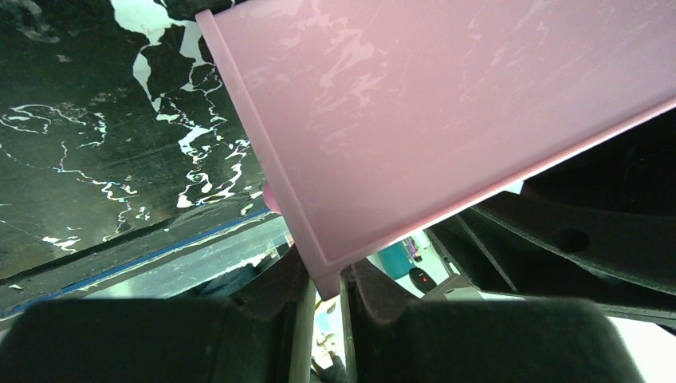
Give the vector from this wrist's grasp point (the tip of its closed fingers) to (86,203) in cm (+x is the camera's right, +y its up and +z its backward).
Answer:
(-10.9, 1.4, -0.5)

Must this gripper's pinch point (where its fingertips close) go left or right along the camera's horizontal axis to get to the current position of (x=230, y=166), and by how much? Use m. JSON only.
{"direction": "left", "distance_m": 0.055}

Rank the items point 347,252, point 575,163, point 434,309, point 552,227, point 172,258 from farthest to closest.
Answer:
point 172,258, point 575,163, point 552,227, point 347,252, point 434,309

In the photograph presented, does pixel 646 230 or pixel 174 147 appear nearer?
pixel 646 230

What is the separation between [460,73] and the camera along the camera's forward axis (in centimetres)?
8.2

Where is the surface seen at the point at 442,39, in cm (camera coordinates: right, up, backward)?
(2.7, 3.8, -8.3)

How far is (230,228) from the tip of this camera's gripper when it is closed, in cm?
22.1

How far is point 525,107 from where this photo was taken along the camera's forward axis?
0.264ft

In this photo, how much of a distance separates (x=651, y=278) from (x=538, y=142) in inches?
1.94

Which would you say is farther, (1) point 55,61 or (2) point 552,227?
(2) point 552,227

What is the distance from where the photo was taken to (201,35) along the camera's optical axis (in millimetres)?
94

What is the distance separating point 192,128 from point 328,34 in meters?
0.077

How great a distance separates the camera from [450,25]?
84 mm

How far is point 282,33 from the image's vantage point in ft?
0.275

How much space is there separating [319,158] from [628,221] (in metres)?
0.091

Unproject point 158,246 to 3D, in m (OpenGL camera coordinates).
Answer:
(-0.151, -0.045, -0.298)

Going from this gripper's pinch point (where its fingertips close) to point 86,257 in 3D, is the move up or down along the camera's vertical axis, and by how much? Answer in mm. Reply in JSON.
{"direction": "down", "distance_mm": 26}

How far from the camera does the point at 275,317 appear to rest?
0.049m

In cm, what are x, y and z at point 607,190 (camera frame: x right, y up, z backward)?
(10.3, 0.2, -12.6)

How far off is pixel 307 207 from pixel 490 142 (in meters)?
0.045

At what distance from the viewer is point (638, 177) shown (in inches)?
4.73

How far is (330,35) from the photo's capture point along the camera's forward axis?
84 millimetres

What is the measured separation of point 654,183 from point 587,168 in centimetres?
2.3

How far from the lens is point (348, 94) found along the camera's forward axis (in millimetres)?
81

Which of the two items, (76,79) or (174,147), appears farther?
(174,147)

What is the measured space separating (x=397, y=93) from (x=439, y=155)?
18 millimetres

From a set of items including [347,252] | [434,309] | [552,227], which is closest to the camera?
[434,309]
